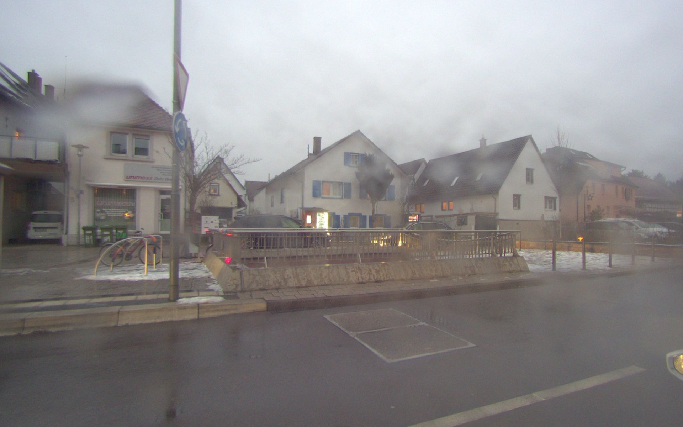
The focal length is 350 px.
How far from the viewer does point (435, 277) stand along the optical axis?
7.78m

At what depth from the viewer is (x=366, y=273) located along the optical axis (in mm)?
7255

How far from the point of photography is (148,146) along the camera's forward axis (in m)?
19.8

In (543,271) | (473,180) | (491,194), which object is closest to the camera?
(543,271)

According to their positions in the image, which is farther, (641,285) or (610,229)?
(610,229)

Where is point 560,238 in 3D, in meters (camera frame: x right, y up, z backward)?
(10.70, -1.08, -17.30)

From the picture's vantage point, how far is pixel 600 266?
10.9m

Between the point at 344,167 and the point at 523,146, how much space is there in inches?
728

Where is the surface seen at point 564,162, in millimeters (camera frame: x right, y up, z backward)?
(12252, 2843, -19463)

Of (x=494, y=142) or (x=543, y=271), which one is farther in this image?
(x=494, y=142)

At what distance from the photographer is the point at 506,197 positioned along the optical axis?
104ft

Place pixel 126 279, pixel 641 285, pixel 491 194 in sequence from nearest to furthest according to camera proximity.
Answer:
pixel 126 279
pixel 641 285
pixel 491 194

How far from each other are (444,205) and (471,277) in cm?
3031

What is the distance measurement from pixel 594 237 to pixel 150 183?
2316 centimetres

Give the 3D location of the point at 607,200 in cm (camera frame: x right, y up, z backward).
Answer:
(3348, 189, -4458)

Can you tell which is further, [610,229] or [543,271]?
[610,229]

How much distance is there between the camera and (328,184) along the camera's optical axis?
25.6 meters

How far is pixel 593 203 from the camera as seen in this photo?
142 feet

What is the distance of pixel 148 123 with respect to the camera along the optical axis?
19484 millimetres

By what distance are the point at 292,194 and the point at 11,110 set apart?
16.6m

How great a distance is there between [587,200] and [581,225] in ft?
100

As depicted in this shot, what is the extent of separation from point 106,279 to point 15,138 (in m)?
15.5

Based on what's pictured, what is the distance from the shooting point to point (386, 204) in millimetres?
27133
